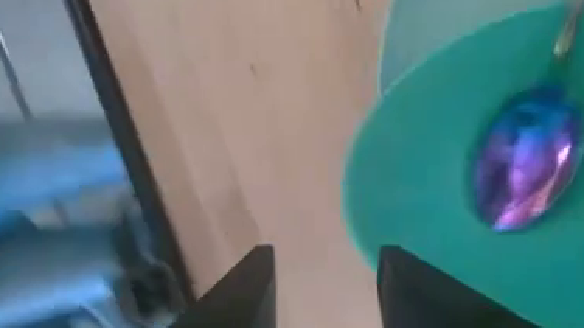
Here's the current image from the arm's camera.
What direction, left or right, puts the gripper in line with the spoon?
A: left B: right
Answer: B
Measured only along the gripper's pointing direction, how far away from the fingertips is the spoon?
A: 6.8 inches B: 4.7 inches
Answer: B
